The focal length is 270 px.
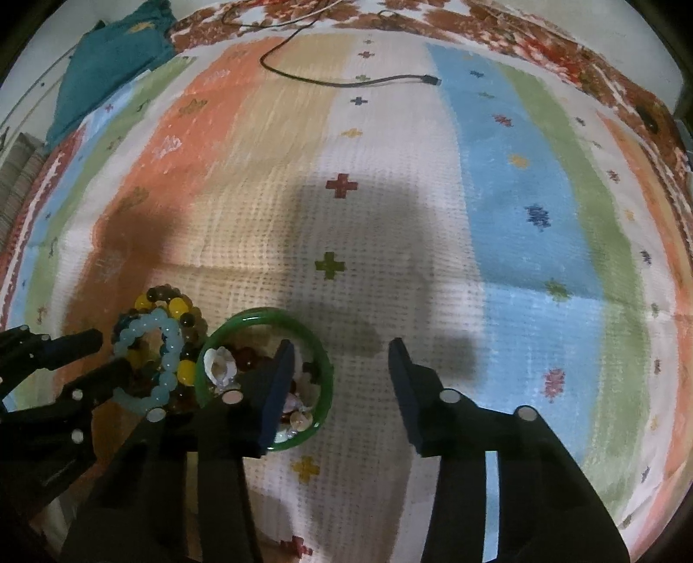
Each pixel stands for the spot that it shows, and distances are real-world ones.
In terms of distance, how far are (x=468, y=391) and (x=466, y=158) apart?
0.531 feet

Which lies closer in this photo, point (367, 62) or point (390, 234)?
point (390, 234)

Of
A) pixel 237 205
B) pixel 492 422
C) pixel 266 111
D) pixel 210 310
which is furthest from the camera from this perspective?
pixel 266 111

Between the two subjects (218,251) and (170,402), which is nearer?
(170,402)

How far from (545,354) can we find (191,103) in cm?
40.4

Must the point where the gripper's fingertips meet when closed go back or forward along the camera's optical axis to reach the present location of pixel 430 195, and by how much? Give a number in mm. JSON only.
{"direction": "forward", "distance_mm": 30}

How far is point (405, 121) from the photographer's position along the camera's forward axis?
187mm

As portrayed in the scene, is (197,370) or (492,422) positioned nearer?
(492,422)

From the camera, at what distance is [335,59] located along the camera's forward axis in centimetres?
23.4

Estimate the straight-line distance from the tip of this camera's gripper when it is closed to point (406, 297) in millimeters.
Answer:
43

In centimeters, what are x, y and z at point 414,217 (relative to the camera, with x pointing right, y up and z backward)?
(4.1, 4.0, -15.3)

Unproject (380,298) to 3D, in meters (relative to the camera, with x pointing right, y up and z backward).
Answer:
(0.018, -0.008, -0.137)

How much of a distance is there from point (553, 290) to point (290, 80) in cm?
30.3

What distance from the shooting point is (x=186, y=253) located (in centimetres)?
15.5

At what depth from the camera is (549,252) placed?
0.464ft

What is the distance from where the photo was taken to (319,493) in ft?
0.351

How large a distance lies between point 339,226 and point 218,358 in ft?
0.322

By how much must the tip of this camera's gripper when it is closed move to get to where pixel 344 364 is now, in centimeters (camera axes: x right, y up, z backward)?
(-0.2, -0.4, 0.0)

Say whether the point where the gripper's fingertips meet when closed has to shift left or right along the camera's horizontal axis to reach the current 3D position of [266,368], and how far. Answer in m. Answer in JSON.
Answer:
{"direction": "left", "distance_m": 0.030}

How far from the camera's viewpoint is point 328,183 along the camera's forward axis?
0.541 ft

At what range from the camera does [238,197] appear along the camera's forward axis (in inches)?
6.55

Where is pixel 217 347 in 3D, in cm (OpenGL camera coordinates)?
(-6.7, -3.3, -12.6)

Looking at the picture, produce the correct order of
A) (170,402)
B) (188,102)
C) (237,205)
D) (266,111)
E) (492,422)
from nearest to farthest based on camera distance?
(492,422)
(170,402)
(237,205)
(266,111)
(188,102)

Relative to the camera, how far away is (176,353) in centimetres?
12.3

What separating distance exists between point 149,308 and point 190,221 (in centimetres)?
6.7

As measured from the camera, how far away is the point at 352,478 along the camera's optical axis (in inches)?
4.29

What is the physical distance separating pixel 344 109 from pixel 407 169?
90 millimetres
